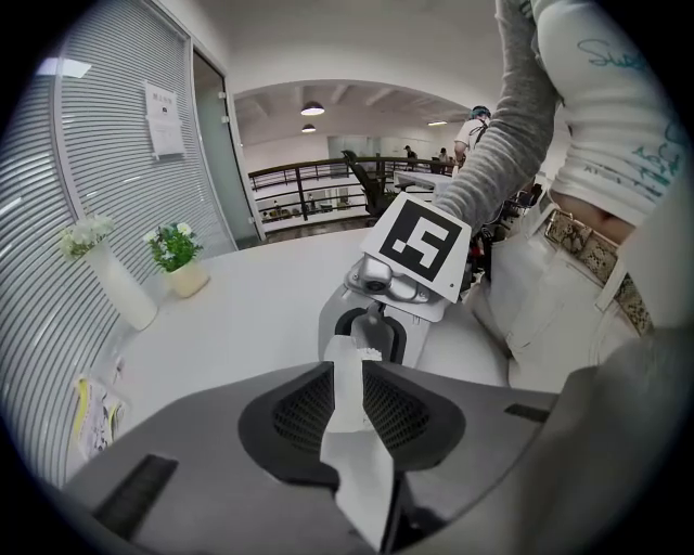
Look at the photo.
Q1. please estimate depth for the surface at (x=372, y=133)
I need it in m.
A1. 3.417 meters.

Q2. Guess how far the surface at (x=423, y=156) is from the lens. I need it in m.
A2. 3.839 meters.

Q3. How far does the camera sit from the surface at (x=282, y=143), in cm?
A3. 330.1 centimeters.

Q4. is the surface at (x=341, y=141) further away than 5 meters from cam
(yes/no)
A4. No.

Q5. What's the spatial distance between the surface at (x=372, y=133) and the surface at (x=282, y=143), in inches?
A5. 92.1 inches.

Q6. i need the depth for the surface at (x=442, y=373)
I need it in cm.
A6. 18.1 centimeters.

